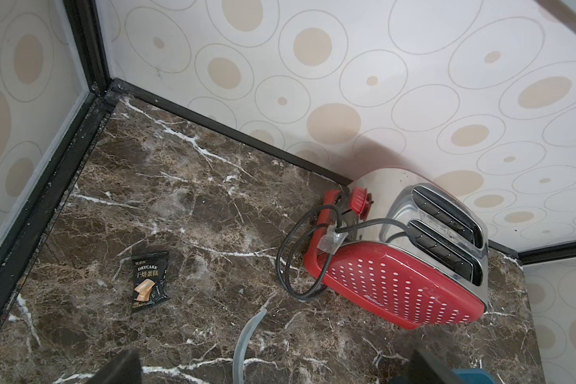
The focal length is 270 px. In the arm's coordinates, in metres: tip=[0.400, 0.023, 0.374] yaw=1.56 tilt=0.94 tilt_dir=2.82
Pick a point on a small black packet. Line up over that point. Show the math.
Small black packet: at (149, 295)
Where the gripper would land: (180, 343)
Offset right in the picture: about -0.053 m
Offset up in the picture: about 0.059 m
Picture right, in the arm's axes = (cos(yaw), sin(yaw)) = (cos(1.56), sin(1.56)) = (0.011, 1.000)
Picture up, in the arm's axes = (-sin(yaw), cos(yaw)) = (-1.000, 0.011)
Move = offset right * picture right + offset up * picture up = -0.053 * (0.011, 1.000) + 0.059 * (-1.000, 0.011) = (-0.060, -0.052) m
Target = tip + move = (0.400, 0.023) + (-0.060, -0.052) = (0.340, -0.029) m
Distance to move = sqrt((-0.060)^2 + (-0.052)^2) = 0.079 m
Already lined up (within 0.02 m)? 0.079 >= 0.02, so no
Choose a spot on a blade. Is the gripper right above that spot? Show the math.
Blade: at (238, 359)
Where the gripper would land: (180, 343)
Offset right in the picture: about 0.088 m
Offset up in the picture: about -0.022 m
Picture right, in the arm's axes = (cos(yaw), sin(yaw)) = (cos(1.56), sin(1.56)) = (0.011, 1.000)
Picture up, in the arm's axes = (-sin(yaw), cos(yaw)) = (-1.000, 0.011)
Move = offset right * picture right + offset up * picture up = 0.088 * (0.011, 1.000) + (-0.022) * (-1.000, 0.011) = (0.023, 0.088) m
Target = tip + move = (0.400, 0.023) + (0.023, 0.088) = (0.423, 0.111) m
Distance to move = sqrt(0.023^2 + 0.088^2) = 0.091 m
Lined up (within 0.02 m)? 0.091 >= 0.02, so no
